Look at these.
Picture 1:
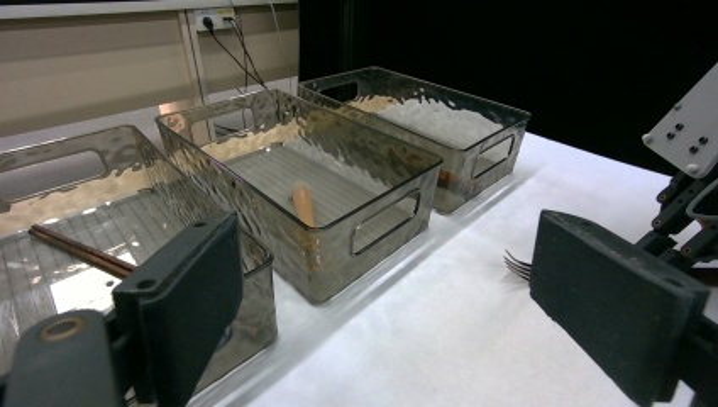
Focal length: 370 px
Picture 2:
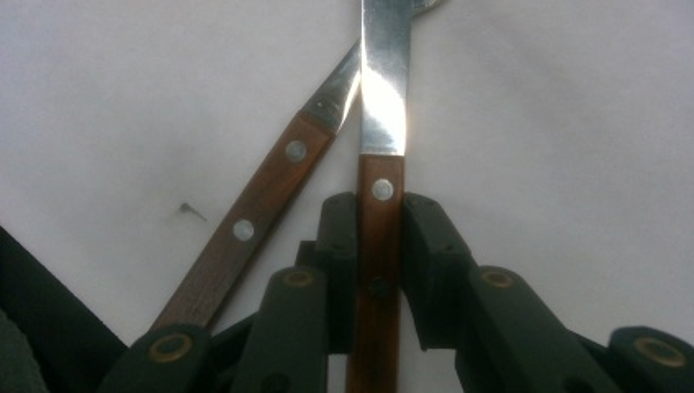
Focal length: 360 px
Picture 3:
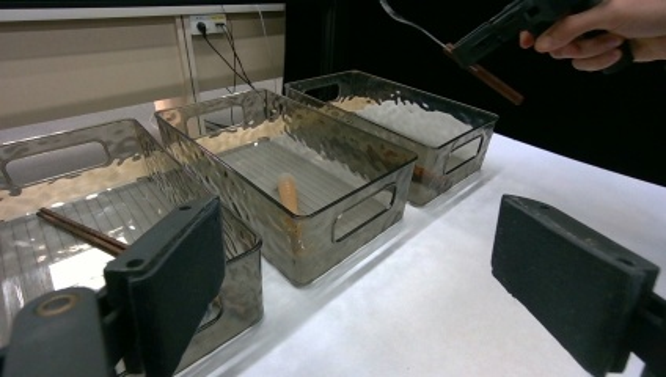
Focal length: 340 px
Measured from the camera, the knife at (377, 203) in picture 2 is 8.7 centimeters away.
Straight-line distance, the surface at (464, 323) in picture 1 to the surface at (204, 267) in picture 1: 23.8 centimeters.
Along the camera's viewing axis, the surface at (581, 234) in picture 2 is 11.0 centimeters out.
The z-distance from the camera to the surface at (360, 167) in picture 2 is 8.9 centimeters.
